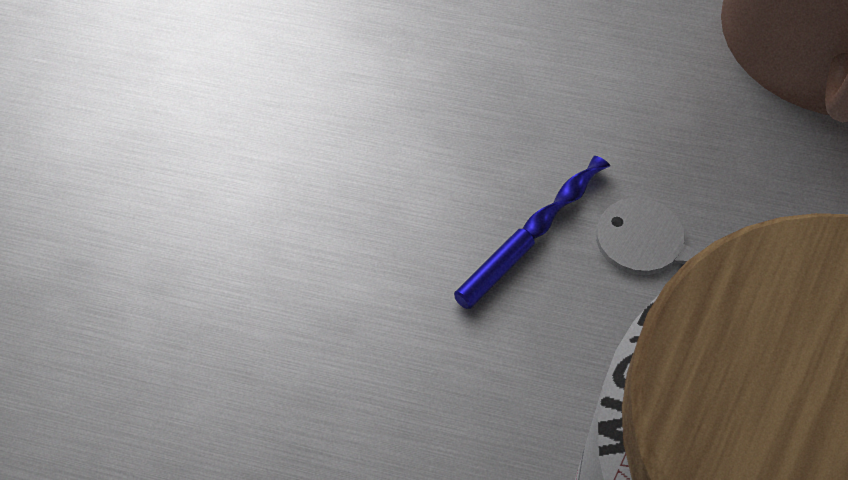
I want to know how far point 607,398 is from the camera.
0.203 metres

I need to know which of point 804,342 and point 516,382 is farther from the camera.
Point 516,382

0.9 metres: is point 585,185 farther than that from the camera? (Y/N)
N

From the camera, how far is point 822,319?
0.190 metres

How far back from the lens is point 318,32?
0.399 metres

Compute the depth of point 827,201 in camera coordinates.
0.356 metres

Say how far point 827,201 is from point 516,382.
0.124 metres

